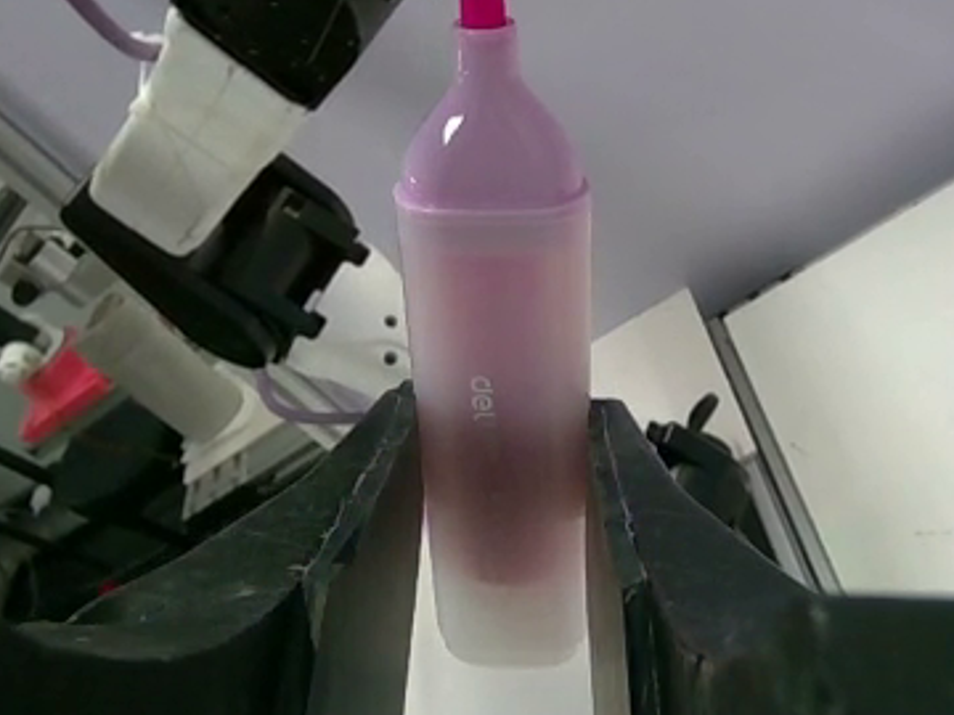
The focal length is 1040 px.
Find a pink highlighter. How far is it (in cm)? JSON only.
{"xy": [496, 202], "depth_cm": 12.5}
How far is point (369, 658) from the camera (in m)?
0.099
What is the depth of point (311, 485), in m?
0.106
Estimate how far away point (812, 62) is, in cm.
76.6
